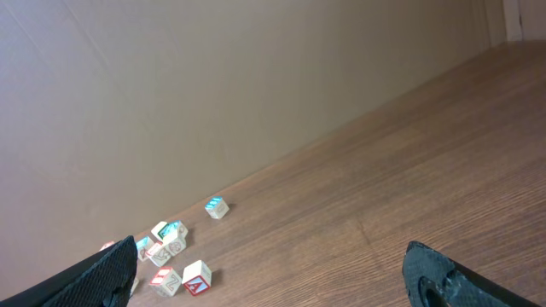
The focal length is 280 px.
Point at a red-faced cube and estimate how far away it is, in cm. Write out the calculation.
Location: (198, 274)
Edge pixels: (189, 265), (205, 291)
Size in the image = √((205 − 189)² + (291 − 265)²) = 31 px
True size ≈ 4.1 cm
Distance = focal length × true size ÷ size in the image = 280 × 4.1 ÷ 31 = 37.0 cm
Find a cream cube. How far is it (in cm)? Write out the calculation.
Location: (165, 282)
Edge pixels: (156, 272), (175, 291)
Size in the image = √((175 − 156)² + (291 − 272)²) = 27 px
True size ≈ 4.0 cm
Distance = focal length × true size ÷ size in the image = 280 × 4.0 ÷ 27 = 41.5 cm
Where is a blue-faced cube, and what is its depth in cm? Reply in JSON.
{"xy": [145, 243], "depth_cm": 54.3}
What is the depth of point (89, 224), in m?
0.665
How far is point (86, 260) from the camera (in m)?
0.075
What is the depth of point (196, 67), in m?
0.551
